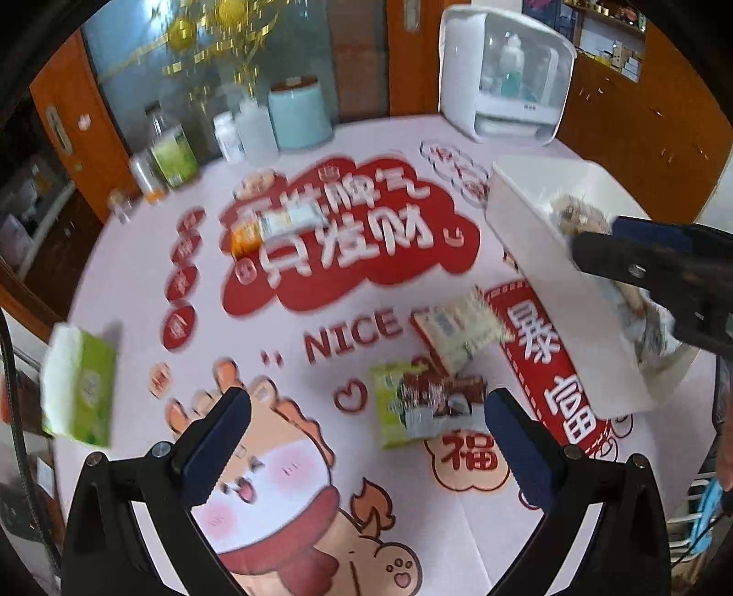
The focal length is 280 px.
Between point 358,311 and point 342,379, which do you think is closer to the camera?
point 342,379

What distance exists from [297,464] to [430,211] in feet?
1.085

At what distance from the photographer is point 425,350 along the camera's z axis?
0.255 m

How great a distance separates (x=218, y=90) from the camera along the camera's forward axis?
1.247 feet

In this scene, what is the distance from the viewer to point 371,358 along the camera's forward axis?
0.253 metres

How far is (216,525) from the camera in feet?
0.567

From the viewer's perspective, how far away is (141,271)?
0.334m

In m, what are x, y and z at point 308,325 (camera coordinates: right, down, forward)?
(-0.056, 0.014, 0.274)

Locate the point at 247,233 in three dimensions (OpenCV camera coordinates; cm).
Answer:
(-14.6, -9.7, 32.2)

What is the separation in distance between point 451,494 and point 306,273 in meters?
0.263

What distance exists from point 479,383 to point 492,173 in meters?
0.235

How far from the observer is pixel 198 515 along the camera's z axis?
0.176 metres

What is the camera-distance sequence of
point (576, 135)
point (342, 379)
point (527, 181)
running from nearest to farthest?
point (342, 379) → point (527, 181) → point (576, 135)

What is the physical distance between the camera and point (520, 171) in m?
0.292

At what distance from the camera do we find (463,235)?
1.074 ft

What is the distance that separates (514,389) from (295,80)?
0.571 metres

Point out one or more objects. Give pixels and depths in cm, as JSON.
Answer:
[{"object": "brown pack", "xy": [451, 393], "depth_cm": 21.2}, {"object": "orange-white pack", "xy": [279, 226], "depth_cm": 32.3}, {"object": "cream pack", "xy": [458, 333], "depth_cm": 24.5}, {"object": "table", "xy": [136, 284], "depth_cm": 32.2}, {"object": "green pack", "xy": [395, 403], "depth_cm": 21.5}]

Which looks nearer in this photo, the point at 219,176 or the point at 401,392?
the point at 401,392
